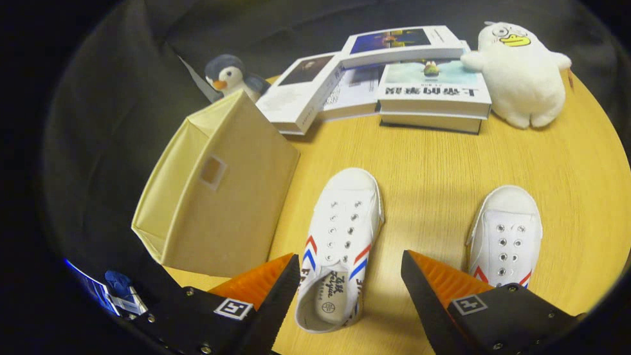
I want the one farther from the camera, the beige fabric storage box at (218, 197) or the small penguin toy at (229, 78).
It would be the small penguin toy.
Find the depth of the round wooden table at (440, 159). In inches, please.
That's 10.4 inches.
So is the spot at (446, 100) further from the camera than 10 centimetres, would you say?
yes
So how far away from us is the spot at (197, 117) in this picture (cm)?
34.3 centimetres from the camera.
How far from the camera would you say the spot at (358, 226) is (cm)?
Somewhere near 22.0 centimetres.
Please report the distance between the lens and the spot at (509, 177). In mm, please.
Maybe 198 millimetres.
